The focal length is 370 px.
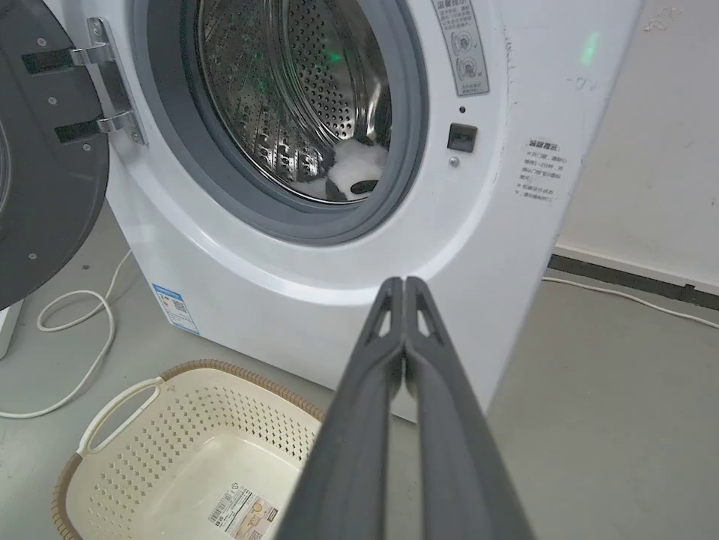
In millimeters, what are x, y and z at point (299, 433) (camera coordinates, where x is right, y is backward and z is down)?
(-85, -519, 235)

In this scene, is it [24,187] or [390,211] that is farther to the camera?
[24,187]

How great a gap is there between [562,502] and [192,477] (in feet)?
1.875

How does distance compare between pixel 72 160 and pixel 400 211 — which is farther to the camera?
pixel 72 160

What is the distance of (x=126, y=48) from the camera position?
45.3cm

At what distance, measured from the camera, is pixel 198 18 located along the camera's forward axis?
478 mm

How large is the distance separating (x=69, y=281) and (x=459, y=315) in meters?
0.986

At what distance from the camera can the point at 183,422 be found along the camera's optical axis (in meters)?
0.560

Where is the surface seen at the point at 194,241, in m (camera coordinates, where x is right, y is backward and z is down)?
(-0.240, -0.567, -0.040)

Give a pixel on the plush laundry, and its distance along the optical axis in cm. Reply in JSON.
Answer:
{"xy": [356, 174], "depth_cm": 57.9}

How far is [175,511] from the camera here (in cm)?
51.6

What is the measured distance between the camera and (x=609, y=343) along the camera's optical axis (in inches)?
27.54

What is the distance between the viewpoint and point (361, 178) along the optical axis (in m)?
0.570

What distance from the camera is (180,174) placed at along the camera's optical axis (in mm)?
530

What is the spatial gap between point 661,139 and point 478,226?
574mm

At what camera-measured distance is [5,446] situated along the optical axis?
2.029ft

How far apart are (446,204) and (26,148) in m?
0.471

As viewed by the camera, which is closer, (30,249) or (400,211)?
(400,211)
